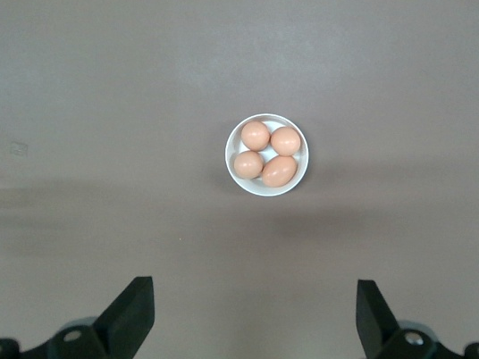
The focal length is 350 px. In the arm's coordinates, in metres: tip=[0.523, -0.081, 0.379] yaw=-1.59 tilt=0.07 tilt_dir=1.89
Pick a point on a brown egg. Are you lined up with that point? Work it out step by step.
Brown egg: at (280, 170)
Spot straight below the gripper: (287, 169)
Offset right in the image ~ -0.010 m
Offset up in the image ~ 0.000 m
Image right, in the arm's axes = (cos(yaw), sin(yaw)) = (cos(-1.59), sin(-1.59)) = (-0.019, -1.000)
Image up, in the arm's axes = (-sin(yaw), cos(yaw)) = (1.000, -0.019)
Move = offset right * image right + offset up * image up = -0.010 * (-0.019, -1.000) + 0.000 * (1.000, -0.019) = (0.000, 0.010) m
Target = tip + move = (0.523, -0.081) + (0.000, 0.010) = (0.523, -0.071) m
Length of the move = sqrt(0.000**2 + 0.010**2) = 0.010 m
Lined up (within 0.02 m)? 0.010 < 0.02, so yes
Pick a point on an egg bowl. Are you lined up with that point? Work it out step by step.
Egg bowl: at (273, 122)
Spot straight below the gripper: (287, 169)
Offset right in the image ~ -0.020 m
Offset up in the image ~ 0.066 m
Image right, in the arm's axes = (cos(yaw), sin(yaw)) = (cos(-1.59), sin(-1.59)) = (-0.019, -1.000)
Image up, in the arm's axes = (-sin(yaw), cos(yaw)) = (1.000, -0.019)
Move = offset right * image right + offset up * image up = -0.020 * (-0.019, -1.000) + 0.066 * (1.000, -0.019) = (0.066, 0.019) m
Target = tip + move = (0.523, -0.081) + (0.066, 0.019) = (0.589, -0.062) m
Length of the move = sqrt(0.066**2 + 0.019**2) = 0.069 m
Lined up (within 0.02 m)? 0.069 >= 0.02, so no
